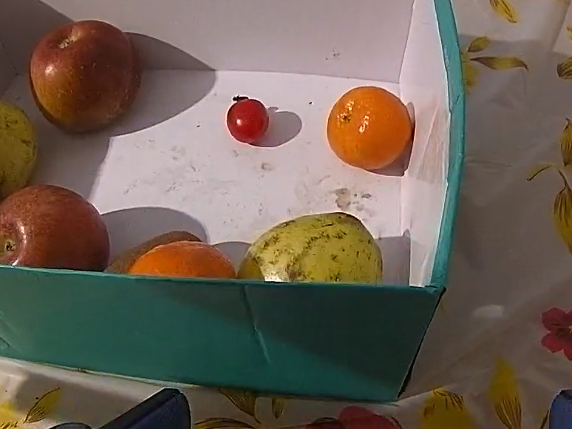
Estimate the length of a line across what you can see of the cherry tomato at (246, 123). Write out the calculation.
Actual size ≈ 2.5 cm
Edges: (241, 142), (253, 99)
Apparent size = √((253 - 241)² + (142 - 99)²) = 45 px
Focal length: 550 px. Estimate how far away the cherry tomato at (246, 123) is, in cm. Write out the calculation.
Depth = focal length × actual size / apparent size = 550 × 2.5 / 45 = 30.6 cm
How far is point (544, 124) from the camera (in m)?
0.332
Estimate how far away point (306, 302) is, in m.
0.153
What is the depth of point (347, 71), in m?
0.333
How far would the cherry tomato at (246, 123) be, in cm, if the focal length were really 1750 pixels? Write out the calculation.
Depth = focal length × actual size / apparent size = 1750 × 2.5 / 45 = 97.2 cm
